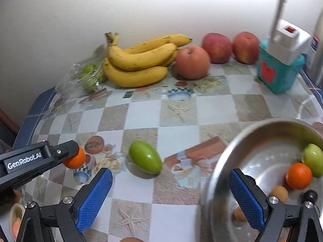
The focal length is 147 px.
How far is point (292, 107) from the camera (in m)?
0.204
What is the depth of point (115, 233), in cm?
16.3
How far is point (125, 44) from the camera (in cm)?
35.7
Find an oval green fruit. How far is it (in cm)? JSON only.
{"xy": [145, 161], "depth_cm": 18.7}
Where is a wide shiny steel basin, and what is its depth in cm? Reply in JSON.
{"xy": [220, 162], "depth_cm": 16.1}
